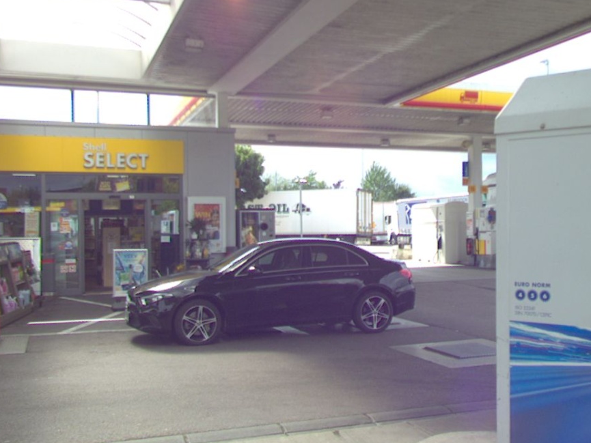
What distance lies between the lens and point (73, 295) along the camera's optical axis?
16153 mm

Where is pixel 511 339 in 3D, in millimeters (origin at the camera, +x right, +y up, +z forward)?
(3049, -1622, 9495)

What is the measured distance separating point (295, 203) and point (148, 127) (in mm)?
29103

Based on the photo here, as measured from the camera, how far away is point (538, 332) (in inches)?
405

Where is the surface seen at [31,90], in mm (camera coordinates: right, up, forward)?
(-6229, 3016, 16380)

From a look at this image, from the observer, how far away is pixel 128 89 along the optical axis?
17116 millimetres

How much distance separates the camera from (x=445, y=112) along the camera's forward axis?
66.6 feet

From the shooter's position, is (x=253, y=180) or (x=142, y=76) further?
(x=253, y=180)

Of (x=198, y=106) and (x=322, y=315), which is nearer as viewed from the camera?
(x=322, y=315)

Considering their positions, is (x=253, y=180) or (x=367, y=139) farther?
(x=253, y=180)

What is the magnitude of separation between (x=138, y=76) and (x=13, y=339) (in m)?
7.78

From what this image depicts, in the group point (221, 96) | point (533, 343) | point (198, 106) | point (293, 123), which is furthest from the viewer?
point (293, 123)

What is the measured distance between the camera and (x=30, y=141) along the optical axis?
52.1ft

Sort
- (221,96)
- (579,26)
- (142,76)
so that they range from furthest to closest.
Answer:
(221,96), (142,76), (579,26)

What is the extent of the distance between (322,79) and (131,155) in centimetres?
492

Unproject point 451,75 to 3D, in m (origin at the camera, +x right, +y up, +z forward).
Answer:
(3.73, 3.38, 16.09)

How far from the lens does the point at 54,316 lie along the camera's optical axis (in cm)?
1317

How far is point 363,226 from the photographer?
44.4m

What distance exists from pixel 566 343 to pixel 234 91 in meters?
10.7

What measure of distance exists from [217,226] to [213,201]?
62 cm

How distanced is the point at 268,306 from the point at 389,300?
1.94m

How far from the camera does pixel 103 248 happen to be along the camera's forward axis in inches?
726

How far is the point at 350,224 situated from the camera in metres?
43.8
